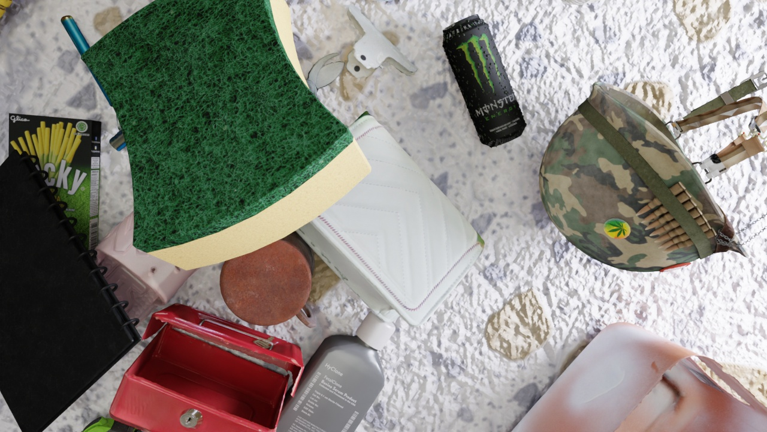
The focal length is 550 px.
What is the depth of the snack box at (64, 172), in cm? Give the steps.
Endpoints: (89, 119), (89, 249)
Actual size ≈ 13.6 cm
Apparent size = 249 - 119 = 130 px
Distance = focal length · actual size / apparent size = 550 · 13.6 / 130 = 57.5 cm
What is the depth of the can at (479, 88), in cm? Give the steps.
Endpoints: (458, 20), (506, 142)
Actual size ≈ 14.3 cm
Apparent size = √((506 - 458)² + (142 - 20)²) = 131 px
Distance = focal length · actual size / apparent size = 550 · 14.3 / 131 = 60.0 cm
